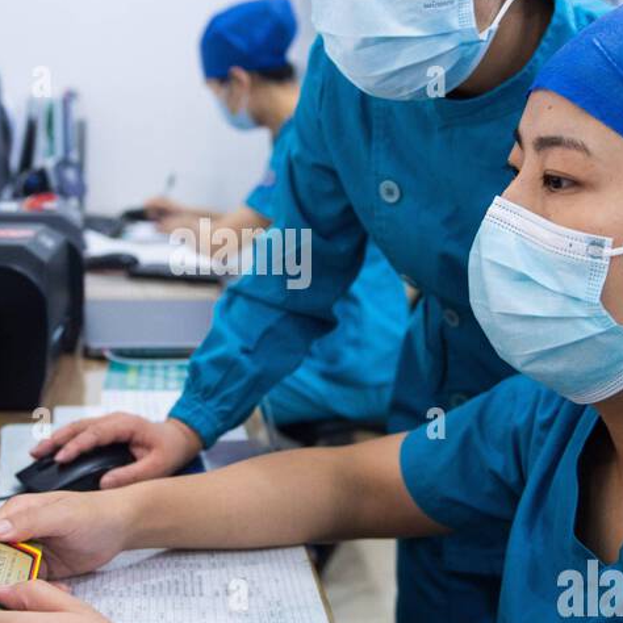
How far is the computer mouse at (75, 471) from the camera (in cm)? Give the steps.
Edge pixels: (18, 484), (134, 460)
Actual size ≈ 12.5 cm
Size in pixels = √((134 - 18)² + (484 - 460)²) = 118 px
Focal length ≈ 1090 px
Depth = focal length × actual size / size in pixels = 1090 × 12.5 / 118 = 115.5 cm
